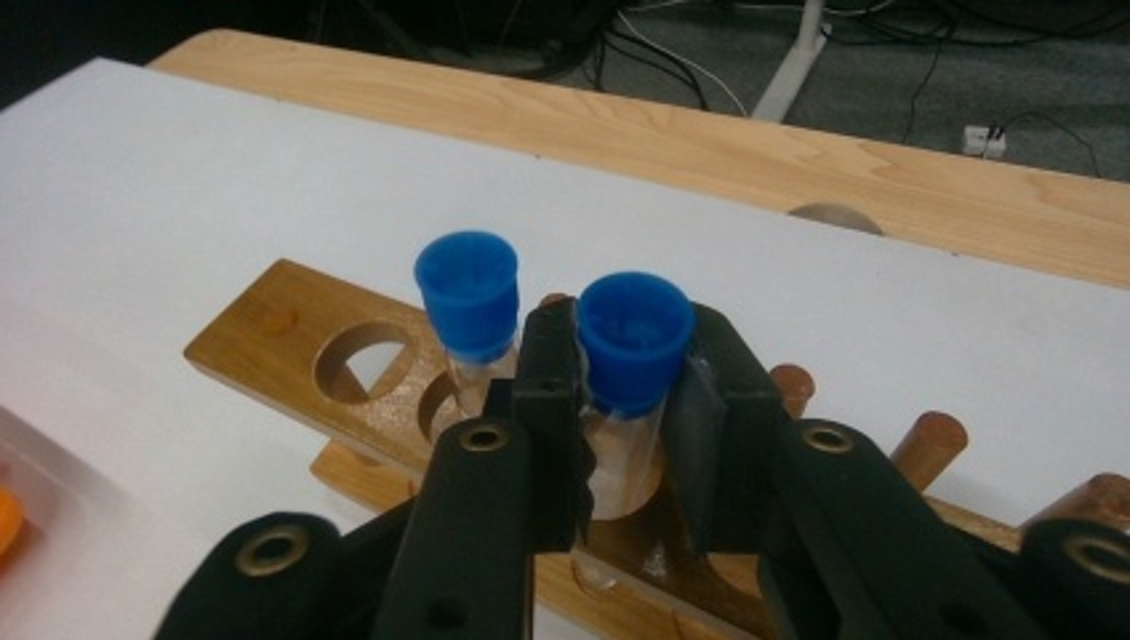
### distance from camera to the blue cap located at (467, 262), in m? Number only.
0.089

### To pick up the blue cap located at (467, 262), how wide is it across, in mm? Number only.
14

